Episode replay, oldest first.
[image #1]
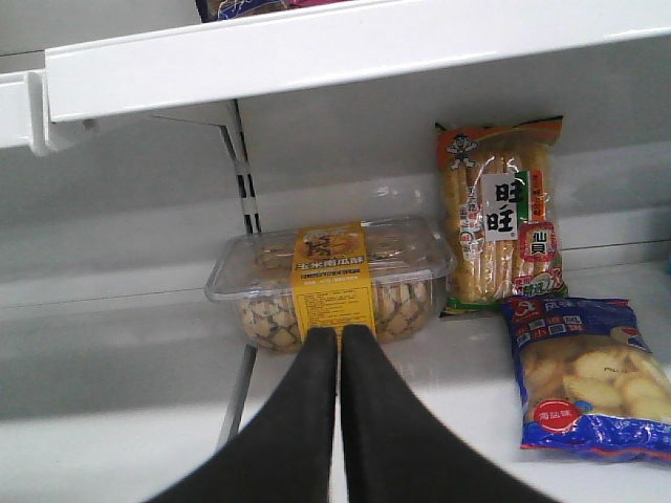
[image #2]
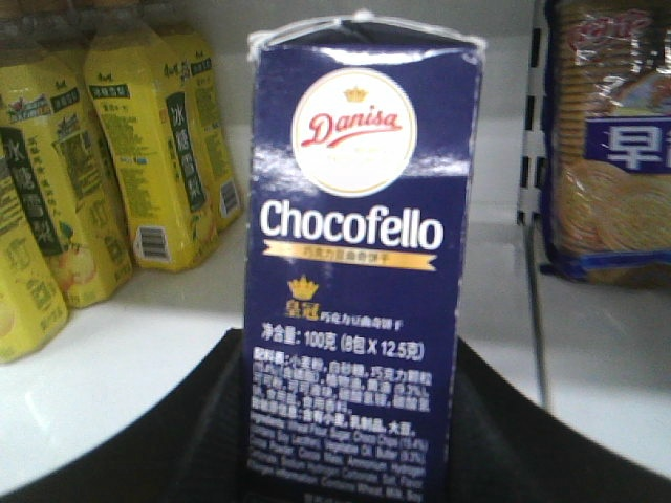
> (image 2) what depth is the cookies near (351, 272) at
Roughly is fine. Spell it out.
Ninety-two millimetres
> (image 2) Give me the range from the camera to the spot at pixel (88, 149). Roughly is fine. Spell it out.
Three hundred sixty-six millimetres
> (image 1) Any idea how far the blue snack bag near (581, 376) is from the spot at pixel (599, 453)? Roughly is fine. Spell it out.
Sixty-four millimetres
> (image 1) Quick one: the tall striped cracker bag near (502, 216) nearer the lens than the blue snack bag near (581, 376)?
No
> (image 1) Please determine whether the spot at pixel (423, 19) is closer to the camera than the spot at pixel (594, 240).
Yes
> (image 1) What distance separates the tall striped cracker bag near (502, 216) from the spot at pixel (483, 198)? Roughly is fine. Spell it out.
Twenty-seven millimetres
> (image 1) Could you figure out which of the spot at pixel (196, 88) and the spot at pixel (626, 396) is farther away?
The spot at pixel (626, 396)
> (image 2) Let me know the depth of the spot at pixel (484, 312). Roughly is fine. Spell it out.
Three hundred thirty-seven millimetres
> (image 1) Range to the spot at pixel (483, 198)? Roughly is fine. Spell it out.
Five hundred forty-four millimetres
